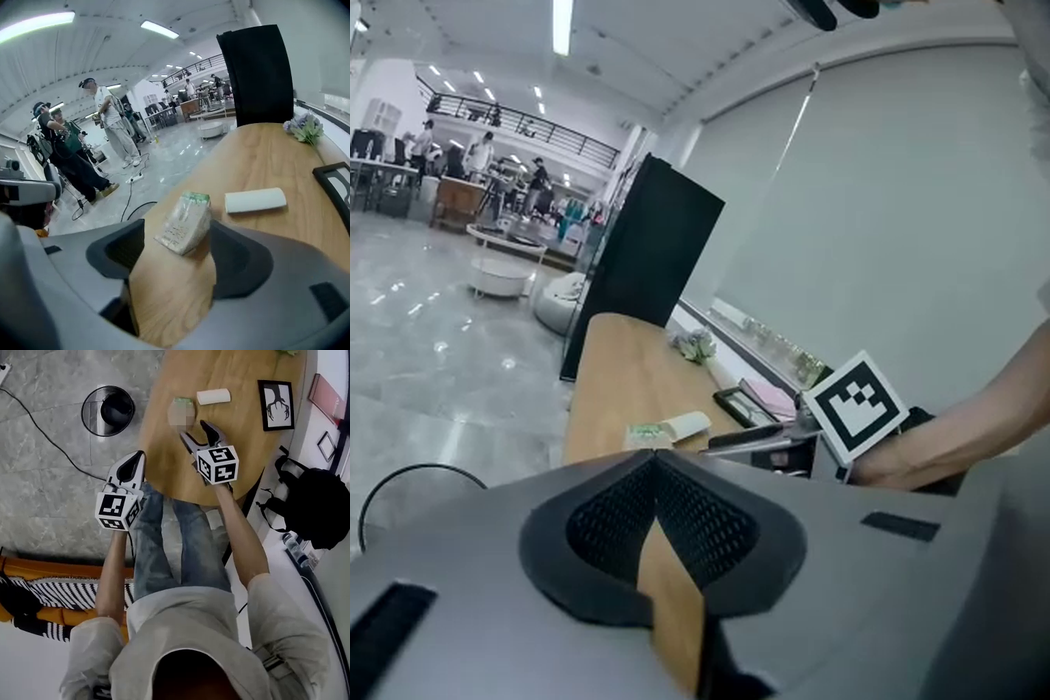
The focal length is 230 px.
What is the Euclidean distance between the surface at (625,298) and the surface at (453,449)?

My estimate is 83.2 cm.

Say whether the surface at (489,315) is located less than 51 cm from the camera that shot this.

no

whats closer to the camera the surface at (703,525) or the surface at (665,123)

That would be the surface at (703,525).

